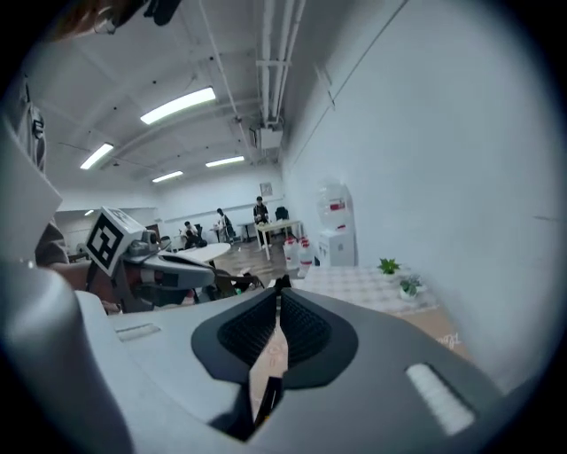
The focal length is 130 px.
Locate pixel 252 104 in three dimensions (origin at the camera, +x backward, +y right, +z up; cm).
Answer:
(-218.2, -63.8, 246.3)

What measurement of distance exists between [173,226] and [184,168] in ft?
7.976

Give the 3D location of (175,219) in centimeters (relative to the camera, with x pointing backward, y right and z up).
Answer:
(-466.7, -442.7, 16.5)

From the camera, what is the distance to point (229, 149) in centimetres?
382.9

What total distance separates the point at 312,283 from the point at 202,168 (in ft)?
18.023

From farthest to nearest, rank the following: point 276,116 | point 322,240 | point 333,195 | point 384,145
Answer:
1. point 276,116
2. point 322,240
3. point 333,195
4. point 384,145

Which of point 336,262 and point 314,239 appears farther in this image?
point 314,239

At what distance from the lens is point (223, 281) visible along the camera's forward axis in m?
1.165

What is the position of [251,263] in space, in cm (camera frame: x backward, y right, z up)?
(-296.1, -73.2, -92.9)

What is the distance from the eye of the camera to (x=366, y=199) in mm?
966

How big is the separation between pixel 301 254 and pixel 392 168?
1711 mm

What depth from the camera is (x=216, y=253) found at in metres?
1.556

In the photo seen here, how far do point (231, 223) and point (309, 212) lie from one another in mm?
3540

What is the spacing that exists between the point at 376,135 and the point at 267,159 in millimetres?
4566

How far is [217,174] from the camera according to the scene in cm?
465.8

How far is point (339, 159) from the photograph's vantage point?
120.1 cm

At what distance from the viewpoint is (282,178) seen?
15.712ft

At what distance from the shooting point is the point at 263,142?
9.519 ft

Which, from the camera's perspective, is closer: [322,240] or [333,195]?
[333,195]

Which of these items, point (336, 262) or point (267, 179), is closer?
point (336, 262)

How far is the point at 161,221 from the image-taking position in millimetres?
4582

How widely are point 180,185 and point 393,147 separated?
6296 millimetres

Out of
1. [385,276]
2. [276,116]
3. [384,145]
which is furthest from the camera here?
[276,116]
